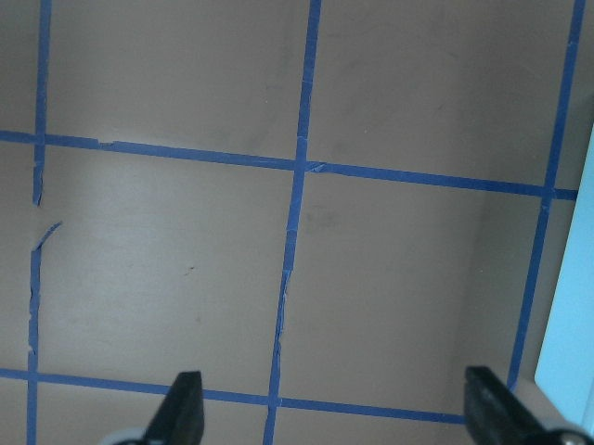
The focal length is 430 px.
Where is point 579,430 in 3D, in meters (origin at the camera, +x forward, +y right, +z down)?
(0.343, 0.225, 0.167)

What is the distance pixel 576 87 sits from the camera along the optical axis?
0.398 m

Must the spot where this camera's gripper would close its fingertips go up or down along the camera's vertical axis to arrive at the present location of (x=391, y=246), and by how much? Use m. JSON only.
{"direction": "up", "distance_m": 0.035}

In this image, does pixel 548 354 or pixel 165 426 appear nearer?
pixel 165 426

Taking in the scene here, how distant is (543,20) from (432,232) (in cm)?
21.6

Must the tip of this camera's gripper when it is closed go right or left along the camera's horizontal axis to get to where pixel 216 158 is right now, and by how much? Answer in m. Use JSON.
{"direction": "left", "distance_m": 0.090}

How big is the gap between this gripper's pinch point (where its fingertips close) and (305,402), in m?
0.311

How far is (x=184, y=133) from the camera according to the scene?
406 mm

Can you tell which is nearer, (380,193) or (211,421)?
(380,193)

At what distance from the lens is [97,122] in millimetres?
405

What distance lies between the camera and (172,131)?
1.331 feet

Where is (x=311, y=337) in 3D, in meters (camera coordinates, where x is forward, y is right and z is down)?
(0.434, 0.013, 0.116)

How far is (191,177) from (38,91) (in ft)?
0.532

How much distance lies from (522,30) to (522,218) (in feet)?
0.569

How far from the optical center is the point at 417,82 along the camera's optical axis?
1.306ft

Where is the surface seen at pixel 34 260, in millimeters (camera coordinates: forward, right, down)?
(424, -260, 37)

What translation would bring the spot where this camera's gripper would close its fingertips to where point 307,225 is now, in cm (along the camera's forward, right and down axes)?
(25.8, -0.3, -5.5)

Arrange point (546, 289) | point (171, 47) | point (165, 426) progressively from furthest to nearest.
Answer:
point (546, 289), point (171, 47), point (165, 426)

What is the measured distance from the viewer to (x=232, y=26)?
392 mm

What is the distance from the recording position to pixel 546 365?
1.376 feet

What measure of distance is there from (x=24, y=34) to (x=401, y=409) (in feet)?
1.687

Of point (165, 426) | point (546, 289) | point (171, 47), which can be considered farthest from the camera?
point (546, 289)

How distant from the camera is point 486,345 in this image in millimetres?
434

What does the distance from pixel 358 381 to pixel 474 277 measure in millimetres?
156

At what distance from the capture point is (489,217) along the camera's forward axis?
1.363ft

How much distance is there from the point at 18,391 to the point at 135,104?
1.050ft
